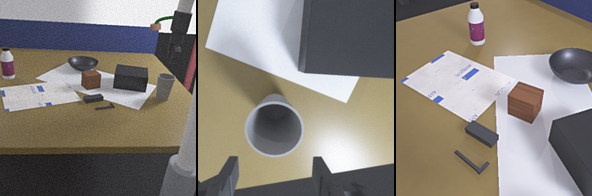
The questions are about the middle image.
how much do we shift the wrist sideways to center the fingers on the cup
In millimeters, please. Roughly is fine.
left by 2 millimeters
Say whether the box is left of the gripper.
no
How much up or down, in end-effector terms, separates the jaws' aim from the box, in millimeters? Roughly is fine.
up by 111 millimeters
